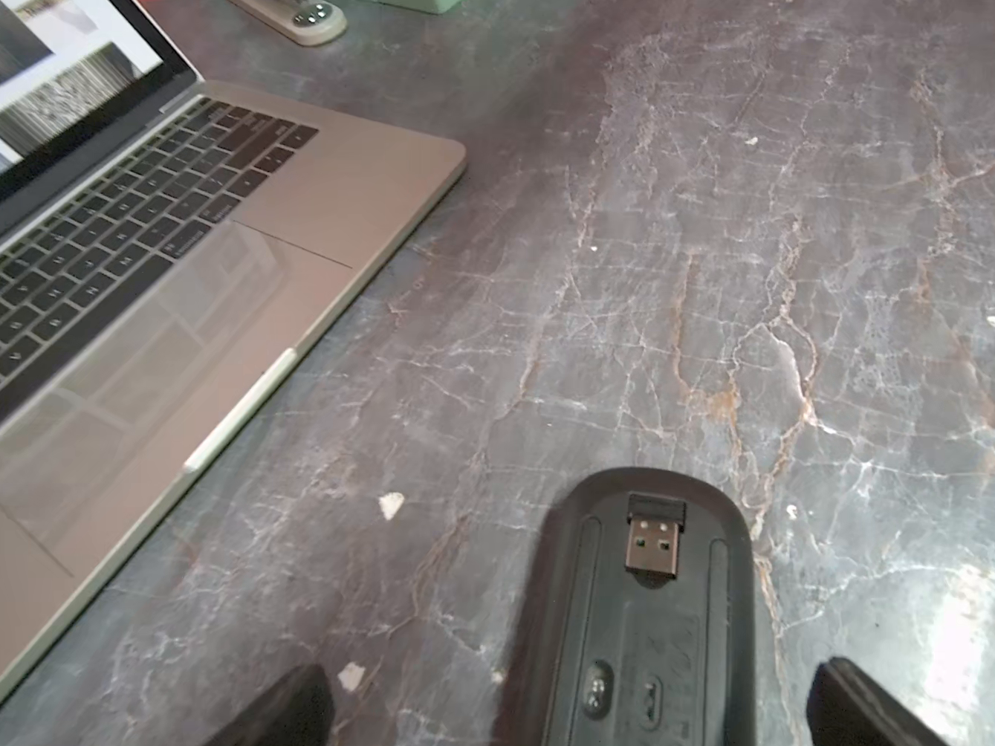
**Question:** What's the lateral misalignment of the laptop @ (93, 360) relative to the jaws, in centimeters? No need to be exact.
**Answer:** Left by 20 cm.

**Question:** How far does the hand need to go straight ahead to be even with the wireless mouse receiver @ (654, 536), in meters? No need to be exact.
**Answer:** 0.04 m.

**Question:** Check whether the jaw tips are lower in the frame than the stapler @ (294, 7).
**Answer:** Yes.

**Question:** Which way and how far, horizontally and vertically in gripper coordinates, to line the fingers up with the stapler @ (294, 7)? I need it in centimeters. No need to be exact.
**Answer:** Left by 19 cm / up by 16 cm.

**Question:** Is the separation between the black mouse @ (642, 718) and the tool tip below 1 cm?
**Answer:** No.

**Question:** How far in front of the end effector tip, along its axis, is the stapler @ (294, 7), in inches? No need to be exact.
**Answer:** 14 in.

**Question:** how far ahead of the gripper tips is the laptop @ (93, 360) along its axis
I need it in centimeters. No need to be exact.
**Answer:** 13 cm.

